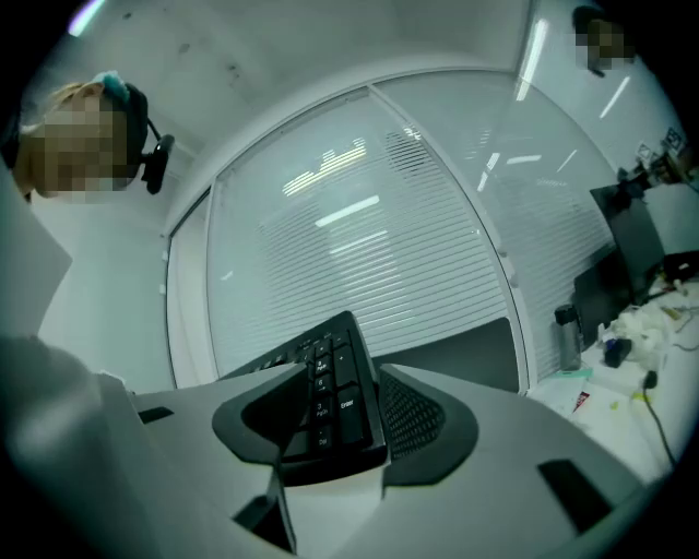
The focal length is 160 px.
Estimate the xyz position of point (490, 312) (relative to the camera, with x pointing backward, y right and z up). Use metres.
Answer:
(-0.368, 0.389, -0.089)

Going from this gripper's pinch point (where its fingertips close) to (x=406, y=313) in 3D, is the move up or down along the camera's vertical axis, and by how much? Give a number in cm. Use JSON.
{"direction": "down", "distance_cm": 4.1}

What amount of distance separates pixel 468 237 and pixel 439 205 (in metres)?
0.133

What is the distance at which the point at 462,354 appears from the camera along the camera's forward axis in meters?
0.352

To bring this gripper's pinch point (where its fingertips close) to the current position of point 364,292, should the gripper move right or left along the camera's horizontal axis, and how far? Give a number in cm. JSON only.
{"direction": "right", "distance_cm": 5.0}

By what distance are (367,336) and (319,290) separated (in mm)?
214

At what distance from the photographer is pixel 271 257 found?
637mm

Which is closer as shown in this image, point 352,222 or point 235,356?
point 352,222

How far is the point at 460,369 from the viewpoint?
0.347 metres

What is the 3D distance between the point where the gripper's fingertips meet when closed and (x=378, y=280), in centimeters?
39.3

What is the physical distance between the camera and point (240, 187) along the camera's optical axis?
2.716 feet

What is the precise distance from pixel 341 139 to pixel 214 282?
38.61 inches

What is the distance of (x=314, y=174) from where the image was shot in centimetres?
64.6

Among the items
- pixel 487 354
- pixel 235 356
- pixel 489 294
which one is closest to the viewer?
pixel 487 354

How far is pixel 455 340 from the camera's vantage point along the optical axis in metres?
0.363

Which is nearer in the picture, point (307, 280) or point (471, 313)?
point (471, 313)

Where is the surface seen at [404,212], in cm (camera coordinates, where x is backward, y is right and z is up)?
(-49.2, 17.6, 21.9)

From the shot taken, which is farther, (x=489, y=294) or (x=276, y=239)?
(x=276, y=239)

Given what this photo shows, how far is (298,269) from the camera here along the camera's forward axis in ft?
1.908

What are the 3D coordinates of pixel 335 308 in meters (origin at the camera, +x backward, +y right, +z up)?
(-0.513, -0.044, -0.088)

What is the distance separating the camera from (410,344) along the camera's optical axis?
42.6 cm

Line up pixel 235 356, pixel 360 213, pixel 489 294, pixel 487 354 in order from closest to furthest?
pixel 487 354 < pixel 489 294 < pixel 360 213 < pixel 235 356

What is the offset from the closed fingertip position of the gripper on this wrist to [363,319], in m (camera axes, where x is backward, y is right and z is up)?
(-0.373, 0.046, -0.062)

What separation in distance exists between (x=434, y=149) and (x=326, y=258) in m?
0.582

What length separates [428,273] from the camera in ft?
1.448

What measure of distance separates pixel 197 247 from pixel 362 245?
160.7cm

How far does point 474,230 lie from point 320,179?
0.608m
